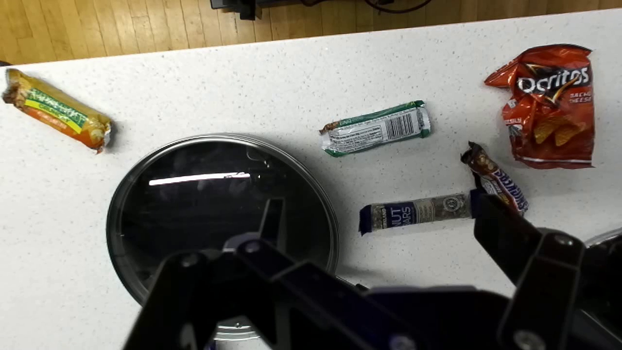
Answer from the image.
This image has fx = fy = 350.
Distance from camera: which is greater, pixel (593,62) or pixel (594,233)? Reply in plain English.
That would be pixel (594,233).
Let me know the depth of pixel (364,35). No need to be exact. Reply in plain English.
It's roughly 413 mm from the lens.
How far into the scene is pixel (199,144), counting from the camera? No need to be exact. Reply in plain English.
Maybe 398 mm.
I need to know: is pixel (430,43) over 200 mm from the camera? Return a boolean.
true
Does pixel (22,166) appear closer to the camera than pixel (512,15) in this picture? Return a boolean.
true
